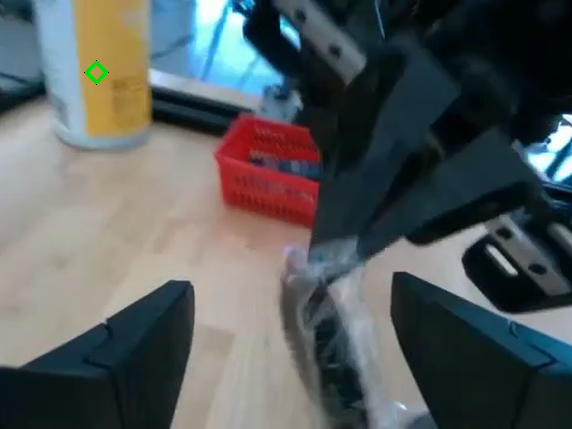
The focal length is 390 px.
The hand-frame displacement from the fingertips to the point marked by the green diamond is 6.6in to the left, 2.5in up and 12.3in forward.
